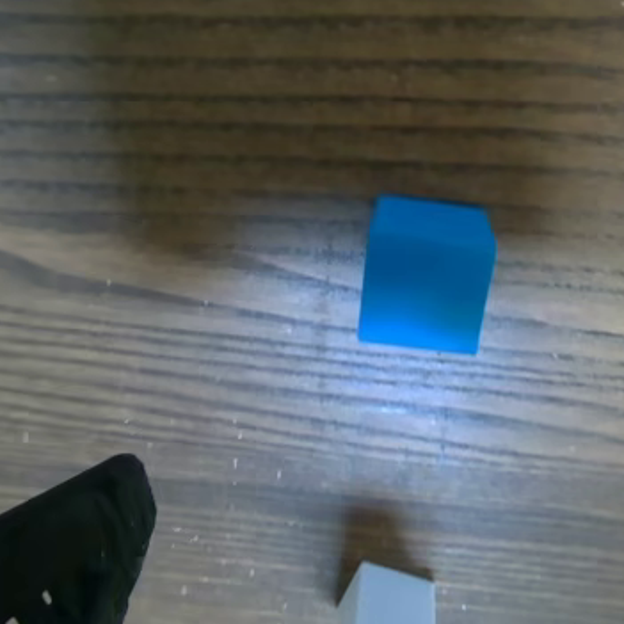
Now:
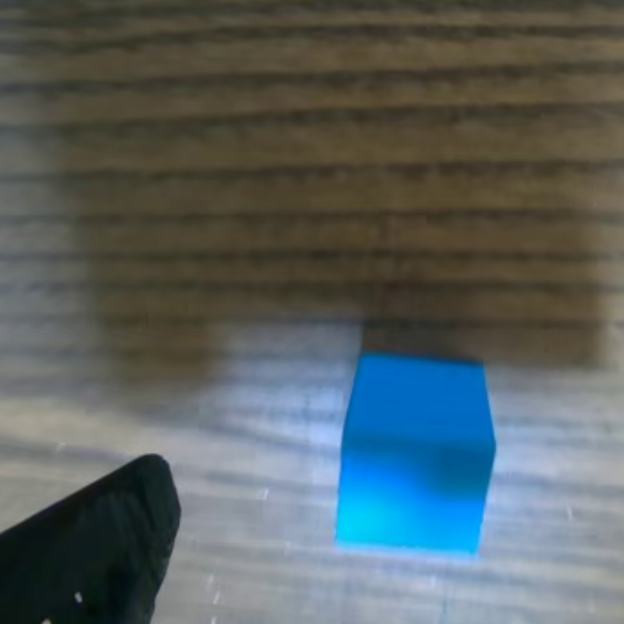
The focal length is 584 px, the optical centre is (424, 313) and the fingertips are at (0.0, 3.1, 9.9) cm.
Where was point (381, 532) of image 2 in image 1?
[398, 328]
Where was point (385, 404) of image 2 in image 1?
[404, 222]
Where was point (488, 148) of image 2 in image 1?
[494, 4]
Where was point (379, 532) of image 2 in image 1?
[397, 328]
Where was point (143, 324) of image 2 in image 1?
[189, 164]
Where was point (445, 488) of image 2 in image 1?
[451, 291]
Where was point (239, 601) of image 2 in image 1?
[260, 437]
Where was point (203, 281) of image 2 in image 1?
[245, 123]
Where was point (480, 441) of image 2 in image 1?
[484, 248]
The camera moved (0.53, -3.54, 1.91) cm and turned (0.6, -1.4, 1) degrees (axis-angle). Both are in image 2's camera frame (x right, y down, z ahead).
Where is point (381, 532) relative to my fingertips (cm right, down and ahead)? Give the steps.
Match in image 1: (398, 328)
Lens distortion: small
With the camera's turn undone = (398, 328) rotated by (-0.6, 1.4, -1) degrees = (413, 334)
Parallax in y = 334 - 532 = -198 px
Pixels from centre = 334 - 313 = 21 px
Depth = (focal length × move down - pixels from centre × move ahead) / parallax = (584 × (-3.54) - 21 × 1.91) / (-198) = (-2067.36 - 40.11) / (-198) = -2107.47 / (-198) = 10.6 cm
Right of the camera = (x - centre x) × depth / focal length = (381 - 424) × 10.6 / 584 = -0.8 cm
Down from the camera = (y - centre y) × depth / focal length = (532 - 313) × 10.6 / 584 = 4.0 cm
Offset = (right, down, depth) - fingertips = (-0.8, 4.0, 10.6) - (0.0, 3.1, 9.9) = (-0.8, 0.9, 0.7) cm
Would closing now pinch that exact spot? maybe
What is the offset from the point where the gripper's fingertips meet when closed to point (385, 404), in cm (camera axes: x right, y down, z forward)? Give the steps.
Match in image 1: (404, 222)
Lens distortion: small
With the camera's turn undone = (404, 222) rotated by (-0.6, 1.4, -1) degrees = (417, 229)
Parallax in y = 229 - 404 = -175 px
Pixels from centre = 229 - 313 = -84 px
Depth = (focal length × move down - pixels from centre × move ahead) / parallax = (584 × (-3.54) - (-84) × 1.91) / (-175) = (-2067.36 - (-160.44)) / (-175) = -1906.92 / (-175) = 10.9 cm
Right of the camera = (x - centre x) × depth / focal length = (385 - 424) × 10.9 / 584 = -0.7 cm
Down from the camera = (y - centre y) × depth / focal length = (404 - 313) × 10.9 / 584 = 1.7 cm
Offset = (right, down, depth) - fingertips = (-0.7, 1.7, 10.9) - (0.0, 3.1, 9.9) = (-0.7, -1.4, 1.0) cm
Would closing now pinch that exact spot? maybe
